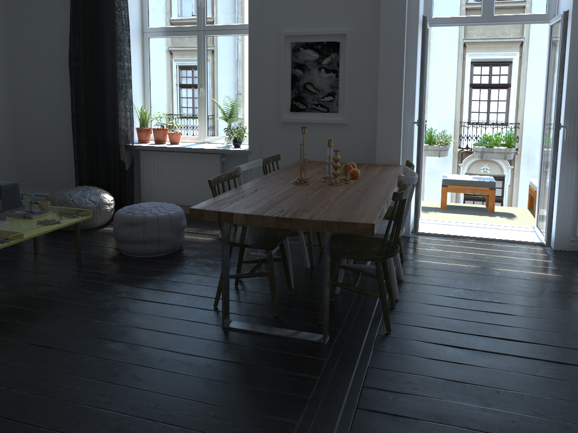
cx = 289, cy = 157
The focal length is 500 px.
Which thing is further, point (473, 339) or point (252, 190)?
point (252, 190)

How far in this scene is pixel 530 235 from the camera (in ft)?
15.7

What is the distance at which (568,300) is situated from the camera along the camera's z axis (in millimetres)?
3324

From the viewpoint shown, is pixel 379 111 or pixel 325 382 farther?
pixel 379 111

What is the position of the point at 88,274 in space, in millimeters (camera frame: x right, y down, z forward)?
(-1497, 874, 3709)

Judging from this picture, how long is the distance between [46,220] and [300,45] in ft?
25.9

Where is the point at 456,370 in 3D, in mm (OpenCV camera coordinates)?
(824, 1052, 2448)

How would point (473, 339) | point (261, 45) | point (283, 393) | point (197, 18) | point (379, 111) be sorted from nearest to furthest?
1. point (283, 393)
2. point (473, 339)
3. point (379, 111)
4. point (261, 45)
5. point (197, 18)

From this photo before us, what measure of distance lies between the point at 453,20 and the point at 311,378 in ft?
12.5

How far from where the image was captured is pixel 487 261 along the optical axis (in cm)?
407

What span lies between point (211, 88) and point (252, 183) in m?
2.55

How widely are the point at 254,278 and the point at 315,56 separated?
2299mm

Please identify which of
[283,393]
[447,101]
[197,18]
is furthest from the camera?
[447,101]

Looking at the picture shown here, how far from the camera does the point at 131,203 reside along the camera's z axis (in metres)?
5.55

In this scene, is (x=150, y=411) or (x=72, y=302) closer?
(x=150, y=411)

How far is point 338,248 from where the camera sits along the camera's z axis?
9.62 ft

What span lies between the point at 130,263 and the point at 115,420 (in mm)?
2005

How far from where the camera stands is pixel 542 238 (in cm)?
452

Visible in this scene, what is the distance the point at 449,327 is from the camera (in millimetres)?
2902

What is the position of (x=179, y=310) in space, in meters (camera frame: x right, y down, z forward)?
(-0.69, 0.96, 3.10)

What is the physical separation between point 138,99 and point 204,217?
3634 millimetres

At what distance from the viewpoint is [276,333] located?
2.78 metres

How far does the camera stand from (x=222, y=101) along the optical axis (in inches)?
227
